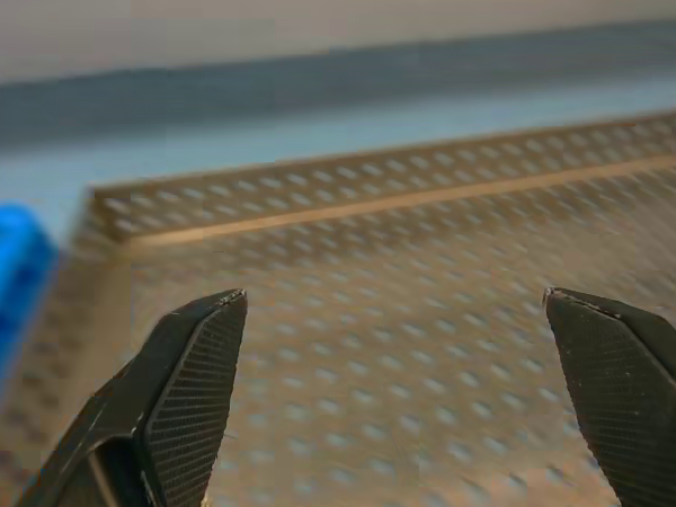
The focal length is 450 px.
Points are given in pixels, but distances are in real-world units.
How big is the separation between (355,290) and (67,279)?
14.7 centimetres

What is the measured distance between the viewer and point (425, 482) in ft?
0.57

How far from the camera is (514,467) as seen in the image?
175 mm

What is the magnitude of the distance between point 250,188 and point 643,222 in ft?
0.80

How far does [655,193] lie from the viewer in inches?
11.47

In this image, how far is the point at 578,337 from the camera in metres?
0.09

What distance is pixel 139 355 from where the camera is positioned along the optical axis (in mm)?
70

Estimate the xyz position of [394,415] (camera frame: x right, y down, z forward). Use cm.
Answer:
(2.5, 7.1, 19.5)

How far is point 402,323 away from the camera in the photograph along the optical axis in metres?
0.23

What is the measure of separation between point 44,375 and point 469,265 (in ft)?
0.71

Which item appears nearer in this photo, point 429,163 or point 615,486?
point 615,486

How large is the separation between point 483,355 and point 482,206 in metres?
0.11

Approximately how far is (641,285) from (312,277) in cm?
18.0

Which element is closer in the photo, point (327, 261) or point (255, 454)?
point (255, 454)

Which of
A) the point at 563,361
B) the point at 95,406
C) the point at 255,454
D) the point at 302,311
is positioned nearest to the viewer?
the point at 95,406

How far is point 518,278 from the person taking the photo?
0.811ft

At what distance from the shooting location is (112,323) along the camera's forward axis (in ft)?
0.78

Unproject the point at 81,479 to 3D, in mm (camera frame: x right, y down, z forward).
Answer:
(-31, 27, 54)

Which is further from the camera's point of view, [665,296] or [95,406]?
[665,296]

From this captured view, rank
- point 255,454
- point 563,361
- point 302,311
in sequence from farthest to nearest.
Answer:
point 302,311, point 255,454, point 563,361

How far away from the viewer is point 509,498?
0.17 metres

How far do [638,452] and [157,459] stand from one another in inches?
2.89

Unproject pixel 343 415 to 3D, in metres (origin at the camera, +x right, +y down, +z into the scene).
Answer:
(0.002, 0.071, 0.197)
